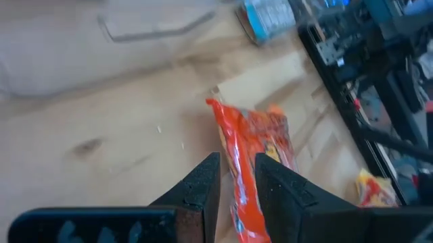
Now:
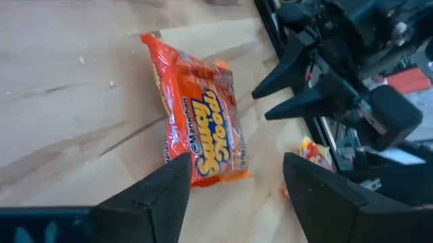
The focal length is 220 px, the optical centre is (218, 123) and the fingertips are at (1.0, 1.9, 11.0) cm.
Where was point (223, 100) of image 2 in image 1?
[282, 150]
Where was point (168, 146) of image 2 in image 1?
[237, 207]
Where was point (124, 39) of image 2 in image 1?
[190, 101]
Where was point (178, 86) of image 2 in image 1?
[244, 148]
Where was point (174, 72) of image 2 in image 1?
[239, 134]
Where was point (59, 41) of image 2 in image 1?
[141, 115]
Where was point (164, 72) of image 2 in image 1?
[230, 134]
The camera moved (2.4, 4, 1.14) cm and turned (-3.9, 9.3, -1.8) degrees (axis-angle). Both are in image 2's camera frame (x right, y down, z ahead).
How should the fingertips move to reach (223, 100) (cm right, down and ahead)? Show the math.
Match in image 1: (282, 150)
Lens distortion: small
With the camera's turn undone = (282, 150) rotated by (3.9, -9.3, 1.8) degrees = (244, 136)
Disparity in y = 136 − 100 = 36 px
Pixels from centre = 136 − 123 = 13 px
Depth = (focal length × move down − pixels from centre × move ahead) ÷ disparity = (220 × 4 − 13 × 1.14) ÷ 36 = (880 − 14.82) ÷ 36 = 865.18 ÷ 36 = 24.0 cm
Right of the camera = (x − centre x) × depth ÷ focal length = (223 − 218) × 24.0 ÷ 220 = 0.5 cm
Down from the camera = (y − centre y) × depth ÷ focal length = (100 − 123) × 24.0 ÷ 220 = -2.5 cm
From the fingertips = (right, down, depth) − fingertips = (0.5, -2.5, 24.0) − (1.0, 1.9, 11.0) = (-0.5, -4.4, 13.0) cm
Between the fingers? no
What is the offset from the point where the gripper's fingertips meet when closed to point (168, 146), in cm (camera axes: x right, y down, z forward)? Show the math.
Match in image 1: (237, 207)
Lens distortion: small
With the camera's turn undone = (237, 207) rotated by (3.9, -9.3, 1.8) degrees = (199, 190)
Disparity in y = 190 − 146 = 44 px
Pixels from centre = 190 − 123 = 67 px
Depth = (focal length × move down − pixels from centre × move ahead) ÷ disparity = (220 × 4 − 67 × 1.14) ÷ 44 = (880 − 76.38) ÷ 44 = 803.62 ÷ 44 = 18.3 cm
Right of the camera = (x − centre x) × depth ÷ focal length = (168 − 218) × 18.3 ÷ 220 = -4.2 cm
Down from the camera = (y − centre y) × depth ÷ focal length = (146 − 123) × 18.3 ÷ 220 = 1.9 cm
From the fingertips = (right, down, depth) − fingertips = (-4.2, 1.9, 18.3) − (1.0, 1.9, 11.0) = (-5.2, 0.0, 7.3) cm
Between the fingers? no
